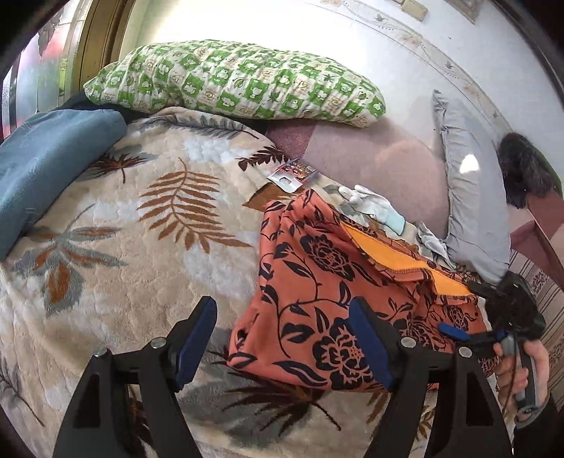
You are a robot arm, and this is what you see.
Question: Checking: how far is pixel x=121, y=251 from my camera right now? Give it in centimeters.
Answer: ~17.9 centimeters

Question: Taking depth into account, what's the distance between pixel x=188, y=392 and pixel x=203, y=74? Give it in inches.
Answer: ~18.3 inches

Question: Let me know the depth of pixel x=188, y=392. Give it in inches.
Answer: ~5.1 inches

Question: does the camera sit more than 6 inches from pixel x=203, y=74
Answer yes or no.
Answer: yes

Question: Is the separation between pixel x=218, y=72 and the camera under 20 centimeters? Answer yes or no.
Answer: no

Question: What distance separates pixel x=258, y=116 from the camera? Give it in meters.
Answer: ~0.379 meters

